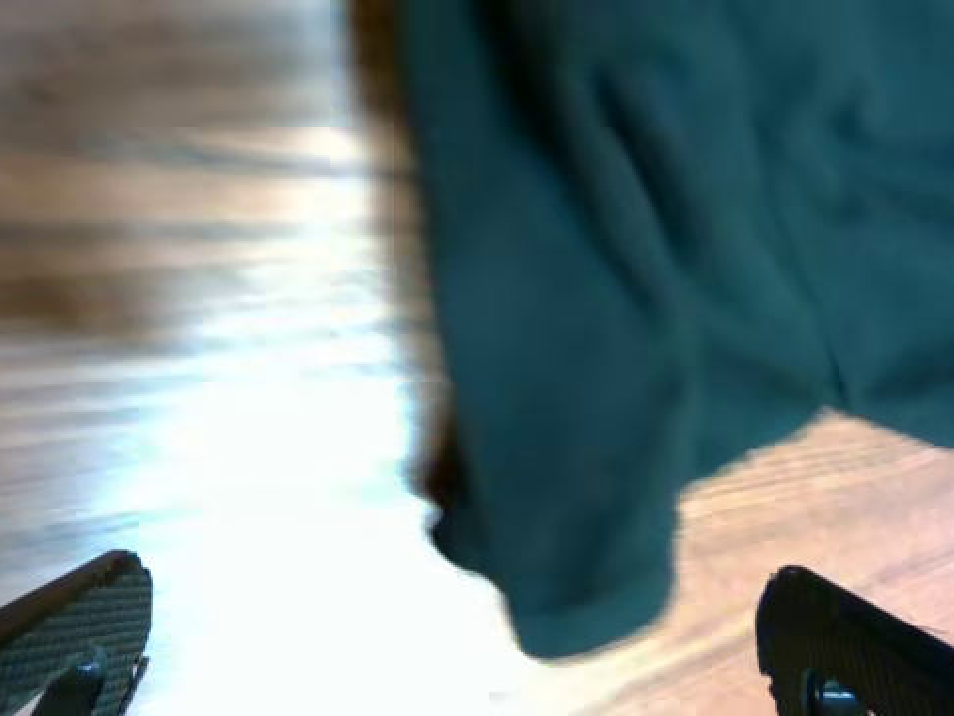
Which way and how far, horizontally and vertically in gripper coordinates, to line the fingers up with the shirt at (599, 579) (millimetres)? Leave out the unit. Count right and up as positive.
[32, -34]

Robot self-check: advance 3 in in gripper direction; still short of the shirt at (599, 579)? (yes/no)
no

